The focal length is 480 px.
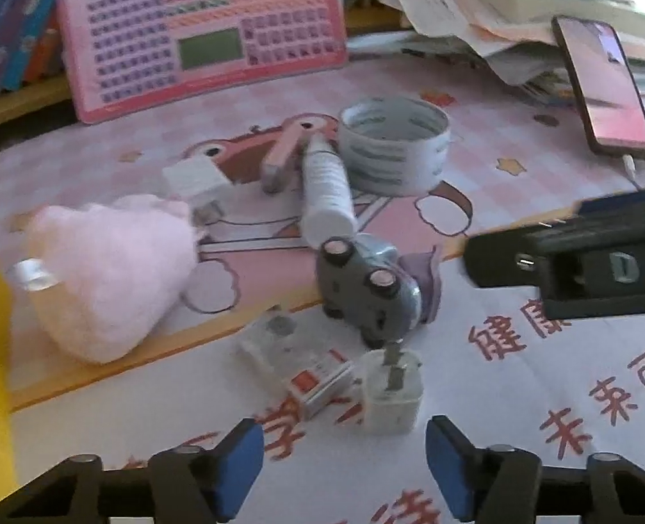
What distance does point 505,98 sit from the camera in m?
0.47

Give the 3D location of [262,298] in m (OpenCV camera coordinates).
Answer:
(-0.034, 0.020, 0.270)

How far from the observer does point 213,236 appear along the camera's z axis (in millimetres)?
313

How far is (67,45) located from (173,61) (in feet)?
0.41

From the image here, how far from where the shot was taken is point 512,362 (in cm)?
22.9

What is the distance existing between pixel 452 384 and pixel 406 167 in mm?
158

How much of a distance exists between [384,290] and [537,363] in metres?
0.09

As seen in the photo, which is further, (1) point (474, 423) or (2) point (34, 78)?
(2) point (34, 78)

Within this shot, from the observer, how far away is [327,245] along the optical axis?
0.774 feet

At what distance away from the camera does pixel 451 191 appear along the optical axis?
34.1 centimetres

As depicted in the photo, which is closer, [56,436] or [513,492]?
[513,492]

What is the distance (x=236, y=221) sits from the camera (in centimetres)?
32.3

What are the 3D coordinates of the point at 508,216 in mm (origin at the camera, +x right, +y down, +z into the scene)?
(129, -34, 318)

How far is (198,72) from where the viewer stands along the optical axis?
49.0cm

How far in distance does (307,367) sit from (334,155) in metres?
0.16

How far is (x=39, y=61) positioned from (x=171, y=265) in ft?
1.50

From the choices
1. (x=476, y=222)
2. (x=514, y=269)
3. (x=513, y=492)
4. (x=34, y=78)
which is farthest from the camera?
(x=34, y=78)

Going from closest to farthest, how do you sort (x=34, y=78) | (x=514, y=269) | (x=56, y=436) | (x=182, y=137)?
(x=514, y=269) → (x=56, y=436) → (x=182, y=137) → (x=34, y=78)

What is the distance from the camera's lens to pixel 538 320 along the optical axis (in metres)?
0.25

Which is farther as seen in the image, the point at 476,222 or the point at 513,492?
the point at 476,222

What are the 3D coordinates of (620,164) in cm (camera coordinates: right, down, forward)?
(27.2, -9.7, 37.5)

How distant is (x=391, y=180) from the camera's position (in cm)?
32.8

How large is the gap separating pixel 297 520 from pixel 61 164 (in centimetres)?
39.6
